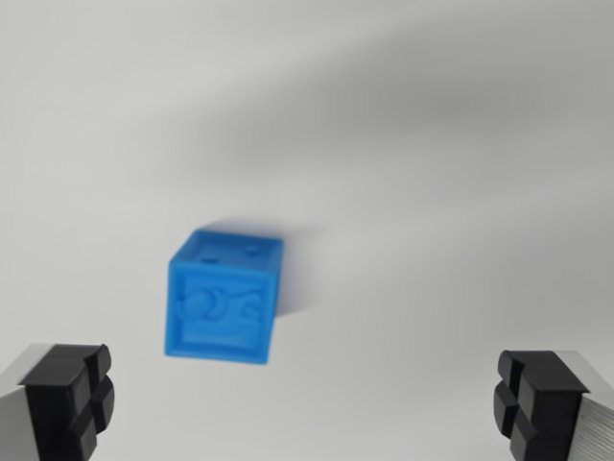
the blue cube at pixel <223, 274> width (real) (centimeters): 5.3
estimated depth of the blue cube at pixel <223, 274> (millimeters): 243
